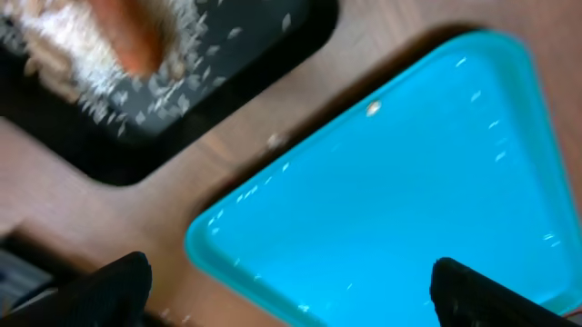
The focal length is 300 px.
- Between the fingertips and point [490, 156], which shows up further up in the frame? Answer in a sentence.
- Point [490, 156] is further up in the frame.
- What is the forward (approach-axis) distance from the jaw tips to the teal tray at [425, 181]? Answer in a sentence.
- In the pointing direction, the distance still to close between the jaws and the teal tray at [425, 181] is 153mm.
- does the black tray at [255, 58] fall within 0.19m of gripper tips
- Yep.
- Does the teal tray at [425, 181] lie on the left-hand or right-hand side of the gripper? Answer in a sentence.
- Relative to my fingers, the teal tray at [425, 181] is on my right.
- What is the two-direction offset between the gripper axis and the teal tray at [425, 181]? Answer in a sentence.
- It's 116mm to the right and 53mm down in the gripper's frame.
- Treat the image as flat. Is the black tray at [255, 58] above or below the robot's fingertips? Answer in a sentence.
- In the image, the black tray at [255, 58] is above the robot's fingertips.
